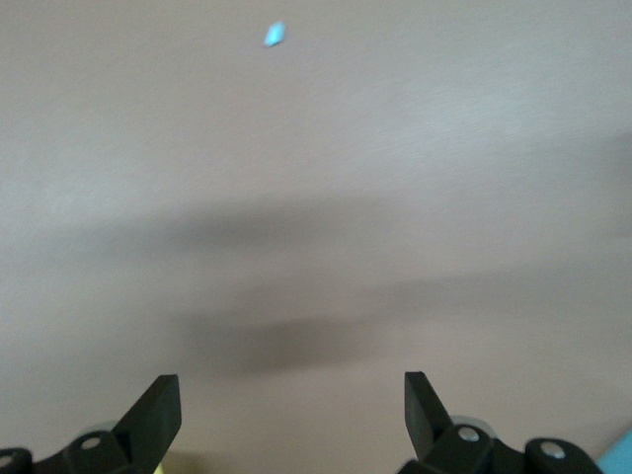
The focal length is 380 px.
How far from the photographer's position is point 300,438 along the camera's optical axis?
279mm

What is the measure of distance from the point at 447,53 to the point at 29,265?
317mm

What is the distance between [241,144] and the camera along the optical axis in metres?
0.248

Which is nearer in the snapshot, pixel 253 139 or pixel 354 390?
pixel 253 139

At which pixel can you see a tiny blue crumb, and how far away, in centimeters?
[276,35], 23.5 centimeters

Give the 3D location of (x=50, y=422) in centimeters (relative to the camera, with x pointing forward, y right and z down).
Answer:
(28.6, -20.2, 13.9)

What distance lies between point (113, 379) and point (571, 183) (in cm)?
34.3

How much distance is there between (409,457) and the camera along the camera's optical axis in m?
0.276

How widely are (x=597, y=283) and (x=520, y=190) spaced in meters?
0.082

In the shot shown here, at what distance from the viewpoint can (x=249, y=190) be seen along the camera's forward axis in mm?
252

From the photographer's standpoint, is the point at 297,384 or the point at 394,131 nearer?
the point at 394,131

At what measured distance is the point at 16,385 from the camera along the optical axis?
283 millimetres

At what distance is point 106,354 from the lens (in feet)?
0.907

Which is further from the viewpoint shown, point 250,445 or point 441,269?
point 250,445

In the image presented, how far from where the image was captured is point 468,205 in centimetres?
24.5

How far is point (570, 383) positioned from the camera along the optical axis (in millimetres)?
260

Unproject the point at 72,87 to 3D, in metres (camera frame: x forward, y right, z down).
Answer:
(0.248, -0.161, -0.099)
